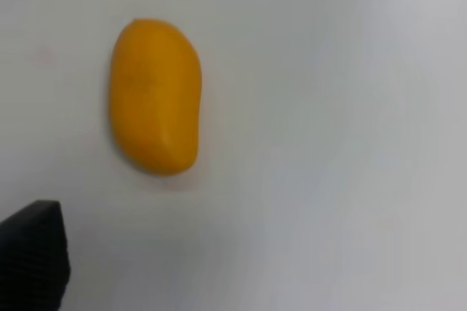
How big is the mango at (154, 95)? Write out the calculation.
Actual span ≈ 11.4 cm
Opposite edges: (150, 172), (159, 21)
Span in the image = √((159 - 150)² + (172 - 21)²) = 151 px
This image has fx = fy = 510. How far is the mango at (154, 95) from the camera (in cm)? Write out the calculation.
Depth = focal length · actual span / span in the image = 510 · 11.4 / 151 = 38.5 cm
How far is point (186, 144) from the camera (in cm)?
34.9
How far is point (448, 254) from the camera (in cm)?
34.2
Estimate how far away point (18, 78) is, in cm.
40.8
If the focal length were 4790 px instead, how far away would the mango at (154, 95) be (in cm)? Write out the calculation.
Depth = focal length · actual span / span in the image = 4790 · 11.4 / 151 = 361.6 cm
